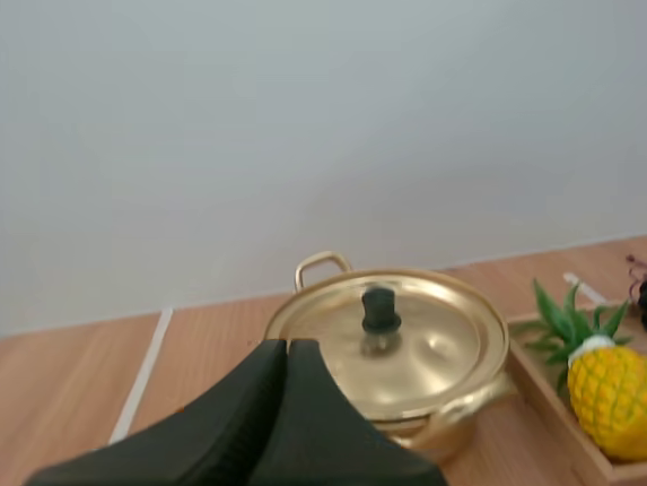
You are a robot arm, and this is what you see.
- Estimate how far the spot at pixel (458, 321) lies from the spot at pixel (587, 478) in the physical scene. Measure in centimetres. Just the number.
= 11.8
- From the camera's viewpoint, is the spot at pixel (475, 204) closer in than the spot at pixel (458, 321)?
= no
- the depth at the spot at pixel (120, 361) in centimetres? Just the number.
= 44.2
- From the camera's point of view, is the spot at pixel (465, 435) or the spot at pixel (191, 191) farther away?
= spot at pixel (191, 191)
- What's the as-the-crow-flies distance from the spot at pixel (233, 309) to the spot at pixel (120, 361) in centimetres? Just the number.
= 12.5
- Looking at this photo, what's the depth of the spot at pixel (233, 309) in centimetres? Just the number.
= 50.3
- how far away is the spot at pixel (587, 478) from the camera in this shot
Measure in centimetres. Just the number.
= 25.6
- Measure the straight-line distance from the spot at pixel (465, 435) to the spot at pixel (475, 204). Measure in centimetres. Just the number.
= 28.3
